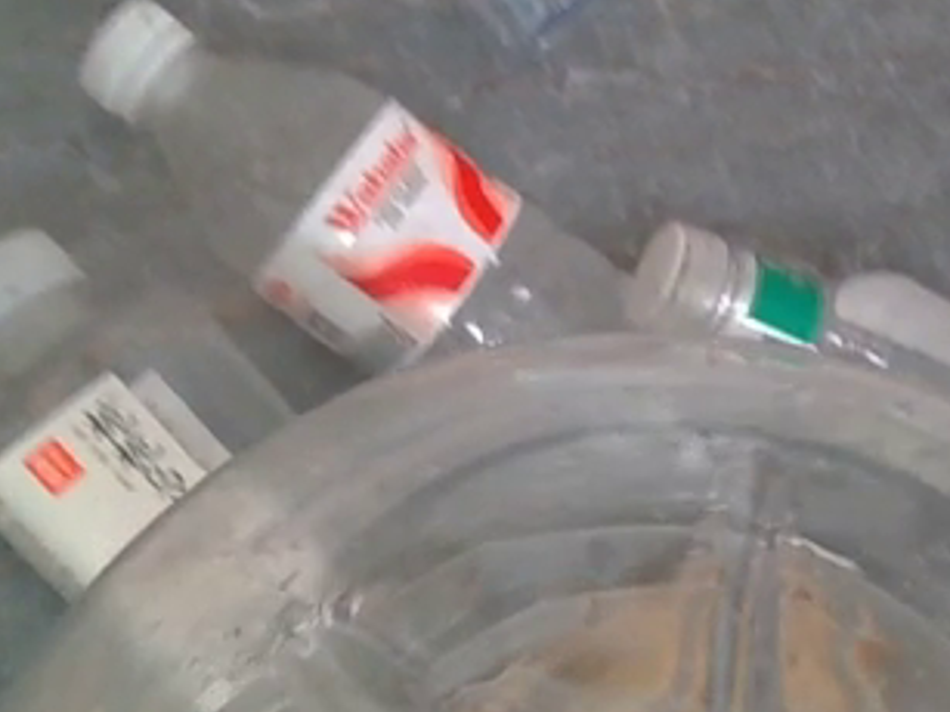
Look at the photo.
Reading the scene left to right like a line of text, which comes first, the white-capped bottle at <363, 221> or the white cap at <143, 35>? the white cap
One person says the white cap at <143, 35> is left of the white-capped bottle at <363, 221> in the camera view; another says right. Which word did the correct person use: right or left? left
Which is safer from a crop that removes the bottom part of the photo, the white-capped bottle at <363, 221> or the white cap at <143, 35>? the white cap
